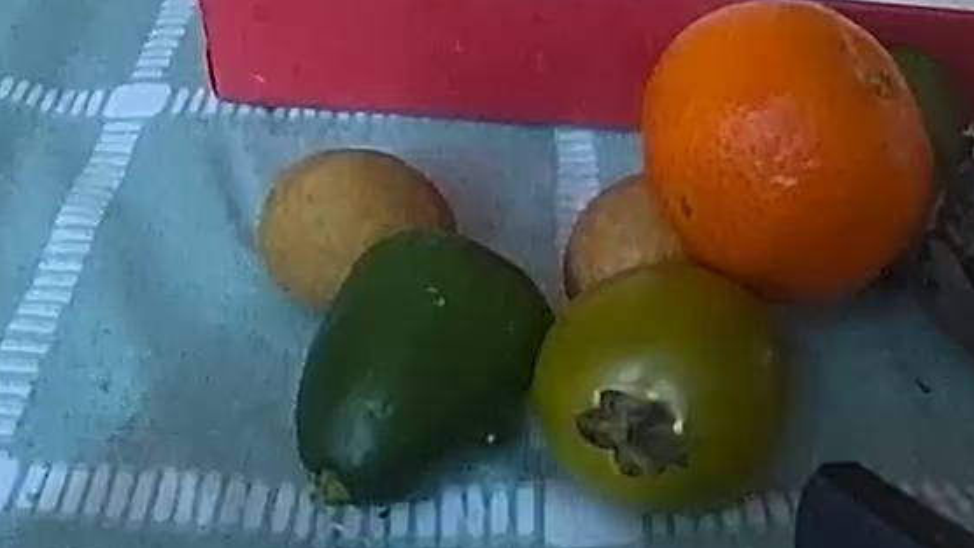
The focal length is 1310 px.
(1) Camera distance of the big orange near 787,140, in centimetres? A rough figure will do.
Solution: Somewhere near 16 cm.
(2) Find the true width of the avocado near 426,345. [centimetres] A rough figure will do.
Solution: 3 cm or so.
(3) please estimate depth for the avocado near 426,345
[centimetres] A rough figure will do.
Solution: The depth is 17 cm.
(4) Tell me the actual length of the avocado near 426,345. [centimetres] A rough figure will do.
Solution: It measures roughly 4 cm.
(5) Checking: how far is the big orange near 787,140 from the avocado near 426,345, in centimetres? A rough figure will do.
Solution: They're about 5 cm apart.
